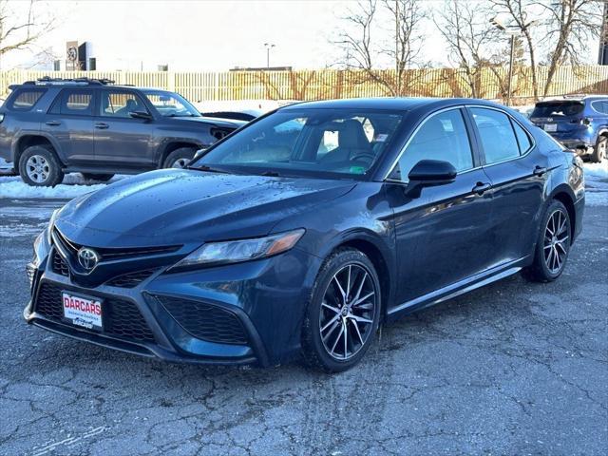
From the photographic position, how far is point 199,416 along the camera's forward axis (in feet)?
11.7

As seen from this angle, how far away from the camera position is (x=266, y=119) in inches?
219

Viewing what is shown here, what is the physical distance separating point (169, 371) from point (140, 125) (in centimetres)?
824

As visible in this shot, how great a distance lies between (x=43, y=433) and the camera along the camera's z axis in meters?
3.35

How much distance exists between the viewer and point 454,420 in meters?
3.57

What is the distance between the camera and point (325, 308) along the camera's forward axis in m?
3.97

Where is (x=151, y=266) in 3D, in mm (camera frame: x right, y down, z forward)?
(-758, 191, 3590)

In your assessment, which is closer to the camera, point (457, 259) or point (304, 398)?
point (304, 398)

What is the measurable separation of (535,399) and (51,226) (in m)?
2.88

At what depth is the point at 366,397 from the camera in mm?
3820

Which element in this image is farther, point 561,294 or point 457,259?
point 561,294

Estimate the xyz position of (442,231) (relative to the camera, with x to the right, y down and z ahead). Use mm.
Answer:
(891, 21, 4656)

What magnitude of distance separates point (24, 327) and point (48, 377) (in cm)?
95

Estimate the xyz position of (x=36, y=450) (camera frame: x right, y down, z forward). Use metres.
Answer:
(-1.18, 0.99, 3.20)

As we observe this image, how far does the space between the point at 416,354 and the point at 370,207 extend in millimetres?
998

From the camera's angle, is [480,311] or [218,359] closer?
[218,359]

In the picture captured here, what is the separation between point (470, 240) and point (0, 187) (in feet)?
30.1

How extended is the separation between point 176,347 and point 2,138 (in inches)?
392

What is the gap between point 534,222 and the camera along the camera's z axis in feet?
18.7

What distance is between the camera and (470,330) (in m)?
4.98

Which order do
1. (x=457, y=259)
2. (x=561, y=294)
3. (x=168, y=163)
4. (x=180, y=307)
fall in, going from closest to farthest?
(x=180, y=307) < (x=457, y=259) < (x=561, y=294) < (x=168, y=163)

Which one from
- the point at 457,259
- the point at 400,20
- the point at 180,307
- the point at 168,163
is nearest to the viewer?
the point at 180,307

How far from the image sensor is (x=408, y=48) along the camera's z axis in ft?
99.4
